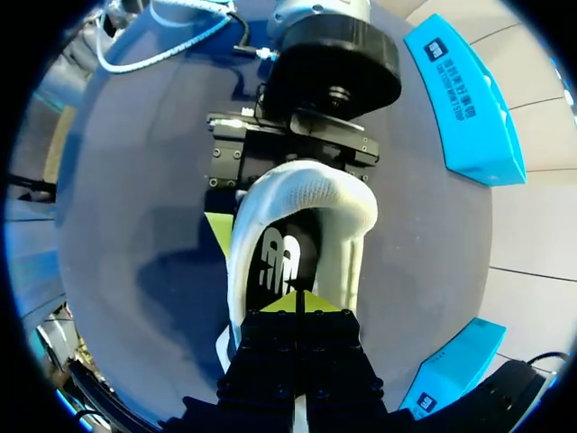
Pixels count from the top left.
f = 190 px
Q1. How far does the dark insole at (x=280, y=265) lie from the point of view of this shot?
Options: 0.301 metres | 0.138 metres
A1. 0.138 metres

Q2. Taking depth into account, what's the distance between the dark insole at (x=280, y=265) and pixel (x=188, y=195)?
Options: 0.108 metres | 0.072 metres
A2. 0.108 metres

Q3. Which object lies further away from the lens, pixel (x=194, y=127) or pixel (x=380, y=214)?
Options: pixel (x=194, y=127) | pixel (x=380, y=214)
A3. pixel (x=380, y=214)

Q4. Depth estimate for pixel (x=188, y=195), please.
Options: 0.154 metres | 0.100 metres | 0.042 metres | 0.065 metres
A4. 0.154 metres

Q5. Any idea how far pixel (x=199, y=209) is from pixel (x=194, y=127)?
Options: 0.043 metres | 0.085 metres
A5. 0.085 metres

